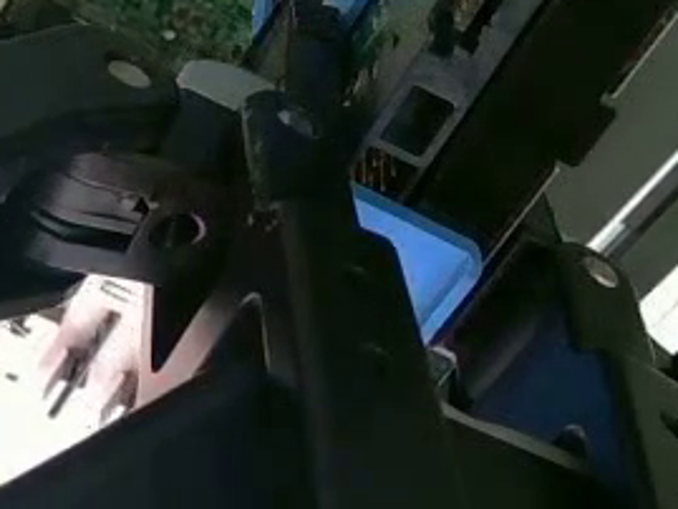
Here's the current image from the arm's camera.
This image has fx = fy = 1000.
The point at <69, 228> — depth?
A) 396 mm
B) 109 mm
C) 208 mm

B)

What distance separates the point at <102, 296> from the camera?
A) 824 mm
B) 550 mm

B)

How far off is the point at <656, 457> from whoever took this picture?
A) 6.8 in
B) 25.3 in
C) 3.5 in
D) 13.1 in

C)

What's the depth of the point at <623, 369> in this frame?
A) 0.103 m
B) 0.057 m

A)

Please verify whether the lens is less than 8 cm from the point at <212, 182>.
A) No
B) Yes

A)

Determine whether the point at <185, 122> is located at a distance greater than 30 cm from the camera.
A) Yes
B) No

B)

